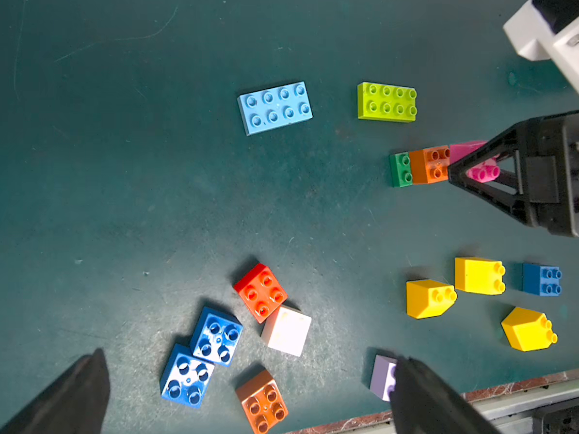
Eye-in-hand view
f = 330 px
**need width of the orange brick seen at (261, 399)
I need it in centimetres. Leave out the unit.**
3.2

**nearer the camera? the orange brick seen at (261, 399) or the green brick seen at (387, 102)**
orange brick

